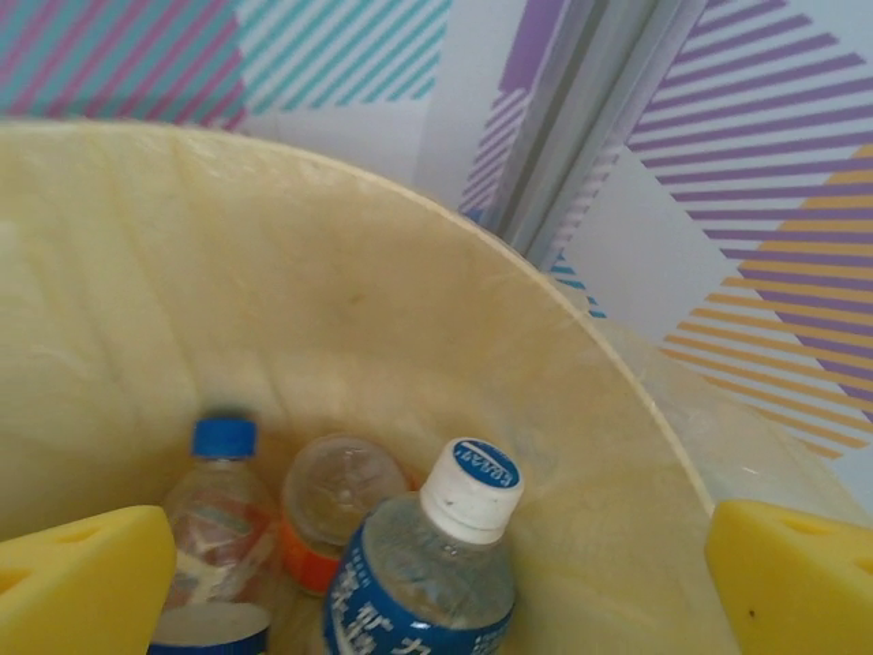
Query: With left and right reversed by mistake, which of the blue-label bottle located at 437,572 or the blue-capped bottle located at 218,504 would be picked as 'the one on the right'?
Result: The blue-capped bottle.
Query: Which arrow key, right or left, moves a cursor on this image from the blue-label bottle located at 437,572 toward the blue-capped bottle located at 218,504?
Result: Left.
